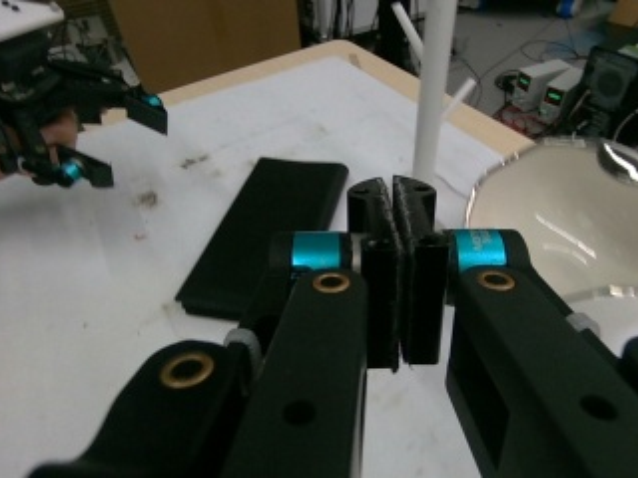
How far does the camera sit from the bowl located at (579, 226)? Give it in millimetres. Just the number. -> 305
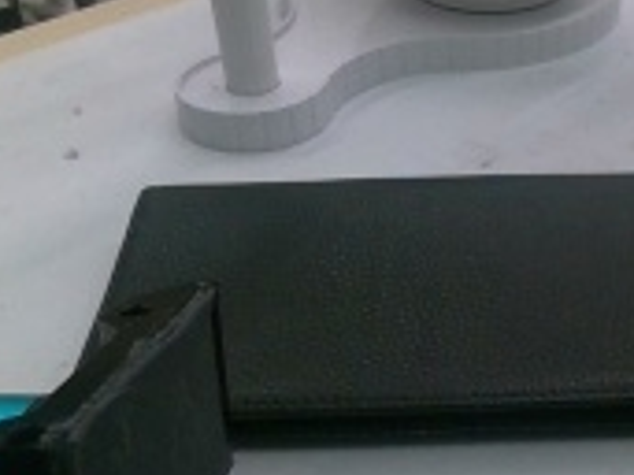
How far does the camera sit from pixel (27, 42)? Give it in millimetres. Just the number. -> 420
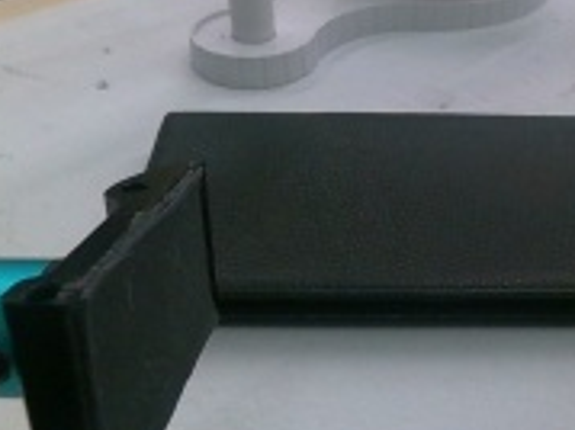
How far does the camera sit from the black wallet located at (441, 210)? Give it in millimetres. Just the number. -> 222
